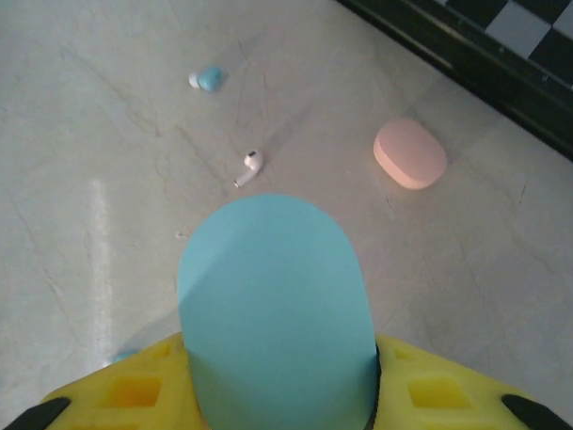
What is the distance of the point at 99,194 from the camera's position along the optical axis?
0.292 m

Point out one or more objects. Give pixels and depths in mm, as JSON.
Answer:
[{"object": "tiny white stemmed plastic earbud", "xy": [251, 168], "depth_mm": 298}, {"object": "teal pebble-shaped plastic case", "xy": [274, 312], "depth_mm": 76}]

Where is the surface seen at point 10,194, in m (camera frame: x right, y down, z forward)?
(-0.220, -0.017, 0.289)

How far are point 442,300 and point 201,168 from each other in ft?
0.708

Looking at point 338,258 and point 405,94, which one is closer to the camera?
point 338,258

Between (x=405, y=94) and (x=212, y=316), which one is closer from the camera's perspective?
(x=212, y=316)

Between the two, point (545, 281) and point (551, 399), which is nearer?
point (551, 399)

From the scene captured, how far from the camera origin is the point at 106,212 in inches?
11.35

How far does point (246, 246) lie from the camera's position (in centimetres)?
7.8

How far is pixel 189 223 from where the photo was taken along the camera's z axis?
289 mm

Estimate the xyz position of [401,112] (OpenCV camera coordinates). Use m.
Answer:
(0.100, -0.089, 0.324)

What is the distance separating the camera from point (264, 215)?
0.261 ft

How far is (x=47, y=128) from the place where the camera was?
1.000 feet

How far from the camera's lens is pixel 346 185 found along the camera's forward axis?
0.996ft

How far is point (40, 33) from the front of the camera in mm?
328

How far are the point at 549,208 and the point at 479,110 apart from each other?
0.331 ft

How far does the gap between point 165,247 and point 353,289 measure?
0.232 metres

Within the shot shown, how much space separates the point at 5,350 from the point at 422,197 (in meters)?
0.336
